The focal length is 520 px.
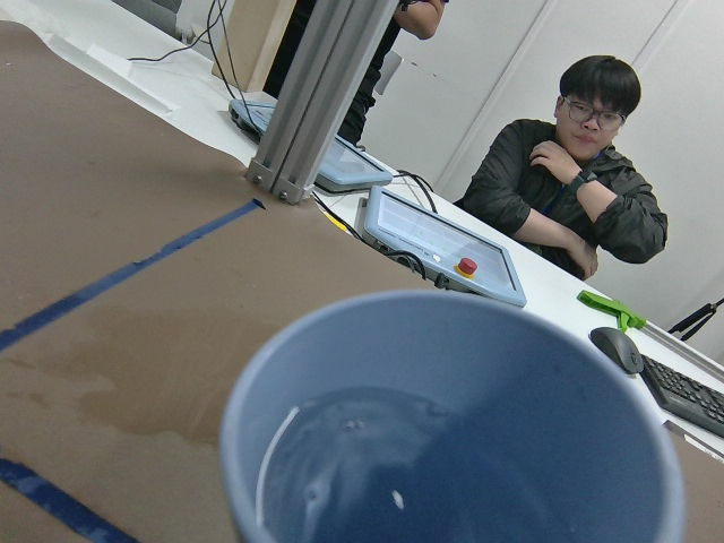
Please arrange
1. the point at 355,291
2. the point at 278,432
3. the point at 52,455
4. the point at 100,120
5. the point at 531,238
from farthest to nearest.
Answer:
the point at 531,238, the point at 100,120, the point at 355,291, the point at 52,455, the point at 278,432

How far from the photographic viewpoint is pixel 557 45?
213.2cm

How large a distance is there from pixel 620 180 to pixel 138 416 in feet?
4.714

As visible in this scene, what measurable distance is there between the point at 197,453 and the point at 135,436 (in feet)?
0.106

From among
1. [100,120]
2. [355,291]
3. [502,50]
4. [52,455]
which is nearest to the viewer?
[52,455]

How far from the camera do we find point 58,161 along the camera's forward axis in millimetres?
434

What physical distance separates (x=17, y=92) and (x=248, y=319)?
1.116 feet

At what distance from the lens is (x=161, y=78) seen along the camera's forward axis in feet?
3.316

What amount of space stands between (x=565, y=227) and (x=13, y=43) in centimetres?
125.1

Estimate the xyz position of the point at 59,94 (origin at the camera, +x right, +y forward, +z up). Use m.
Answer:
(-0.310, 0.532, 0.179)

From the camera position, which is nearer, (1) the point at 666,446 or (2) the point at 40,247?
(1) the point at 666,446

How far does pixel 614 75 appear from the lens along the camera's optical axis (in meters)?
1.295

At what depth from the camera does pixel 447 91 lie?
2318 millimetres

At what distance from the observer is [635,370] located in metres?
0.892

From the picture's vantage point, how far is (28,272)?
1.058ft

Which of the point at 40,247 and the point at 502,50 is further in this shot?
the point at 502,50

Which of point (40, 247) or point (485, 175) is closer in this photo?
point (40, 247)

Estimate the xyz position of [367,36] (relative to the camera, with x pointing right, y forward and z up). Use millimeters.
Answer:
(3, 477, 212)

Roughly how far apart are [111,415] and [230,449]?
0.479ft

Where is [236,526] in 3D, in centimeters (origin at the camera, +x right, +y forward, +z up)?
(-3.3, 13.8, -6.8)

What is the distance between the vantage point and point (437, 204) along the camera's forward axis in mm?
1159

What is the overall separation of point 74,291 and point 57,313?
24 millimetres

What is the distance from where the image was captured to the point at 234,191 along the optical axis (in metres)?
0.528
